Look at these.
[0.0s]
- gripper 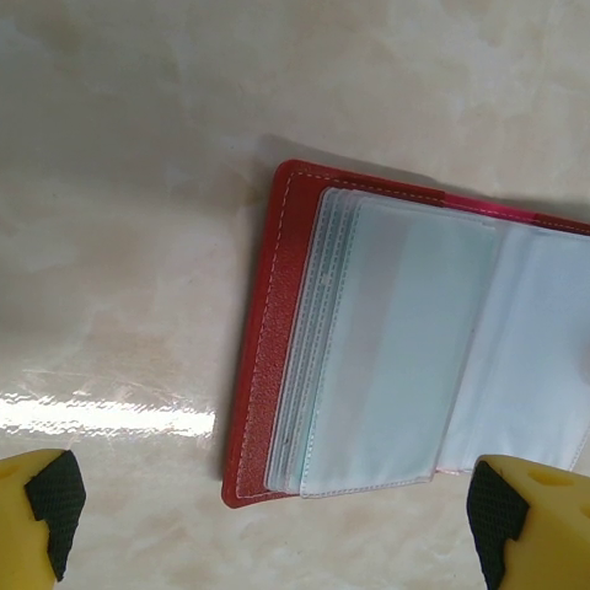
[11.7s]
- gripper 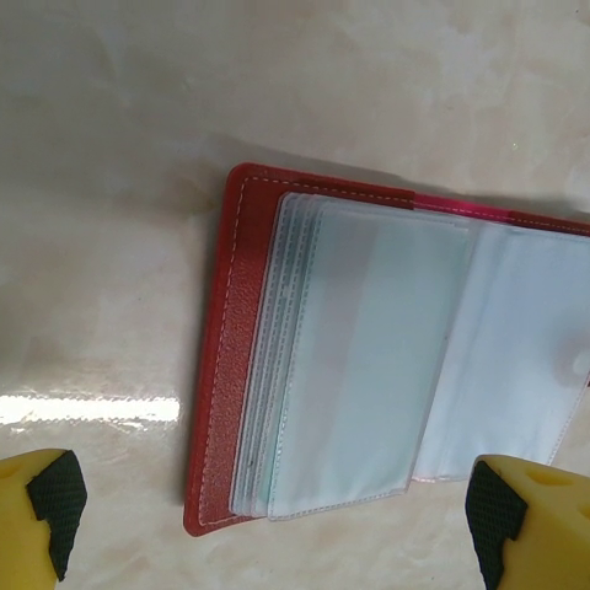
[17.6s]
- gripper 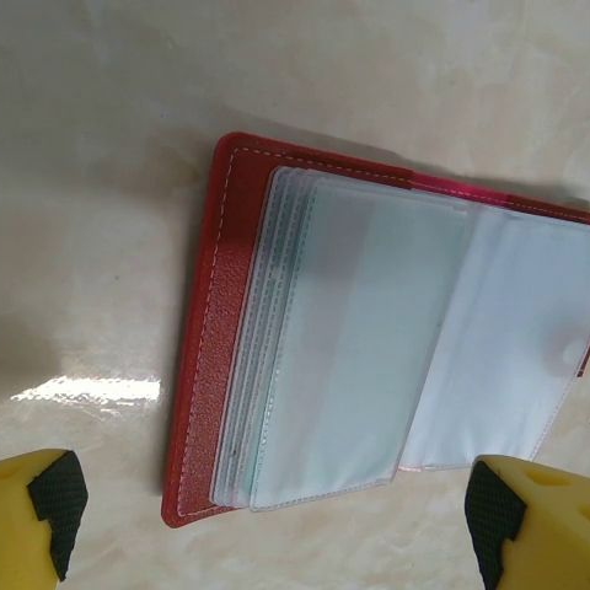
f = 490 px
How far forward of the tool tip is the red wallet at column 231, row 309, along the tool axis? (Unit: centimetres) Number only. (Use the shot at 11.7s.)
3.9

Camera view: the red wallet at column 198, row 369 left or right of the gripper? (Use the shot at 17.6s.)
left

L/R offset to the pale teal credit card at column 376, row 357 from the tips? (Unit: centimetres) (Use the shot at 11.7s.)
3.0 right

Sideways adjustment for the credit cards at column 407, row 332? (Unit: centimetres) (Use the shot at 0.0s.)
4.1 right

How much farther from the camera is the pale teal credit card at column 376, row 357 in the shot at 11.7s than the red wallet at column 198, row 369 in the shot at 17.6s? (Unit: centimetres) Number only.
2.2

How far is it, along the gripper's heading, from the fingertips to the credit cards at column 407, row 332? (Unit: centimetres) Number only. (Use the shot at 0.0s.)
6.0

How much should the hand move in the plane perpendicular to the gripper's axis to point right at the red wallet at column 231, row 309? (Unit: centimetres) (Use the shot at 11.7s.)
1.1 left, 1.6 up

